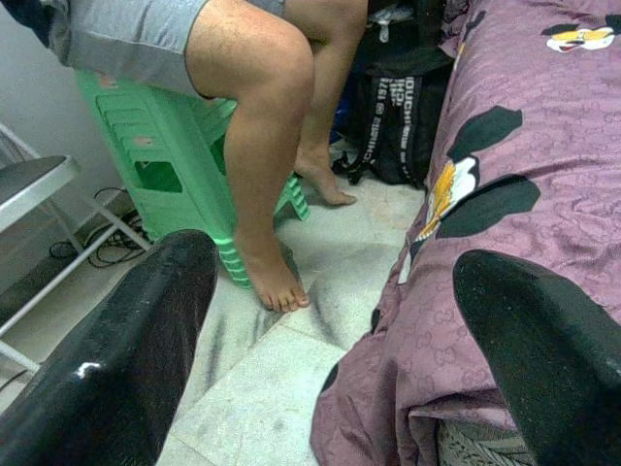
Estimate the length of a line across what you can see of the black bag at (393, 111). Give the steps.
Physical span ≈ 33.6 cm
Endpoints: (378, 177), (407, 52)
Apparent span = √((407 − 378)² + (177 − 52)²) = 128 px
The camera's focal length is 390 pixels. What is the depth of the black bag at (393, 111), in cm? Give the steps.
Depth = focal length × physical span / apparent span = 390 × 33.6 / 128 = 102.4 cm
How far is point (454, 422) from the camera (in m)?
0.28
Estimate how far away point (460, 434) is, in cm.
28.1
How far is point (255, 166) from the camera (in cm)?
64.0
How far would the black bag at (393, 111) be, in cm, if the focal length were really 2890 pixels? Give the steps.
Depth = focal length × physical span / apparent span = 2890 × 33.6 / 128 = 758.6 cm
